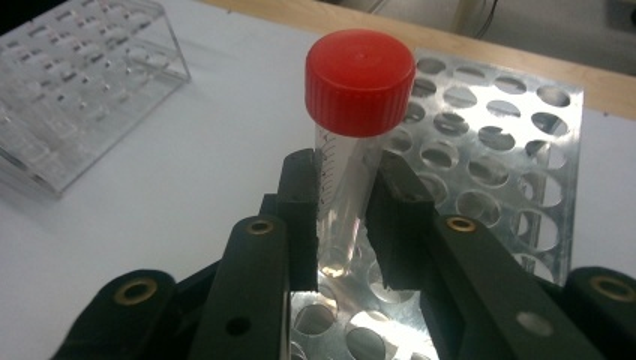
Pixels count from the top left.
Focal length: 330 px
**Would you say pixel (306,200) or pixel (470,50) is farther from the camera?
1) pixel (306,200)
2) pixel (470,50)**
2

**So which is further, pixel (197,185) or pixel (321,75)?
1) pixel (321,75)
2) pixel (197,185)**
2

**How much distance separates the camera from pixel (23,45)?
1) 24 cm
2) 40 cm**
1

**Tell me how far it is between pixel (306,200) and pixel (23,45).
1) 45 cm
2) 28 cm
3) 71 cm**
2

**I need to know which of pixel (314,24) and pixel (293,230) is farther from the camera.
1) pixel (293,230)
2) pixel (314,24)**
2

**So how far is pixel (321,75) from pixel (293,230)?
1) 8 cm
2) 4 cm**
2

